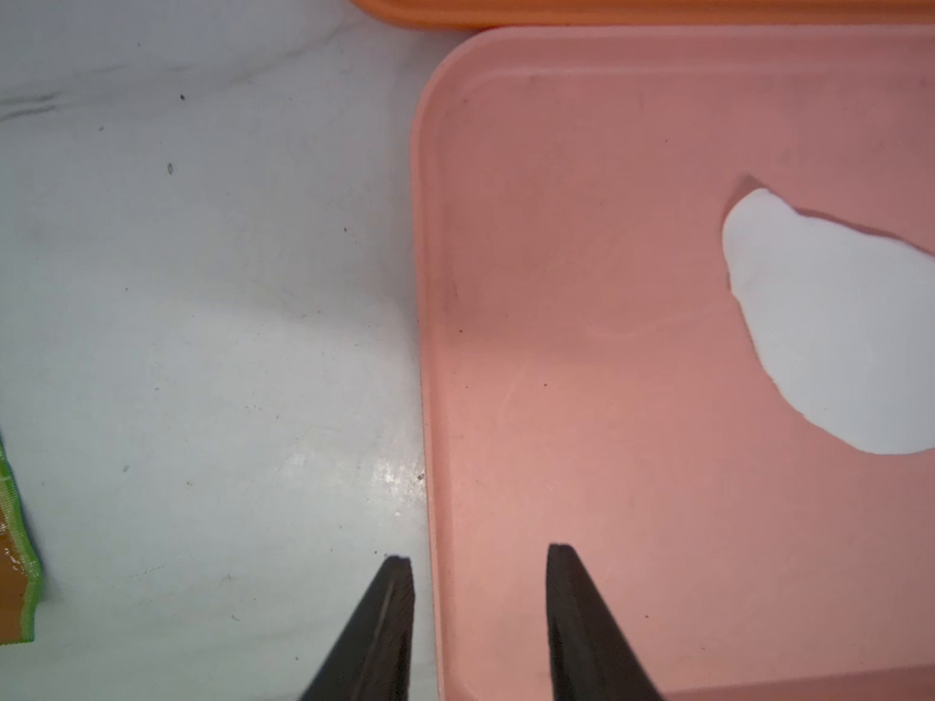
Weighing the pink tray near (798,568) against the orange tray near (414,0), the one closer to the hand is the orange tray.
The gripper is lined up with the dough once it moves 7 inches to the right and 1 inch up.
Measured from the camera, the dough is 6 inches away.
